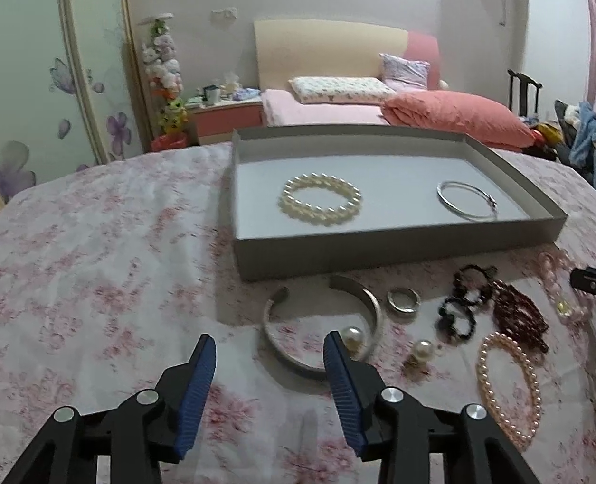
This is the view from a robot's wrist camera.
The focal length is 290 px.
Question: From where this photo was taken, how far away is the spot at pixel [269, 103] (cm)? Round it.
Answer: 167

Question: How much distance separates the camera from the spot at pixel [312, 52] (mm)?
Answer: 1796

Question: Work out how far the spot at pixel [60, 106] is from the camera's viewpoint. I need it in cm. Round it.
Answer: 85

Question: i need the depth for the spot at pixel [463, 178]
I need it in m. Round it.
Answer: 0.31

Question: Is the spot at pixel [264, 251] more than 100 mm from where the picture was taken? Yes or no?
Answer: Yes.

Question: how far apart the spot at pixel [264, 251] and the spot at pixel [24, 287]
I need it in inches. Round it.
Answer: 9

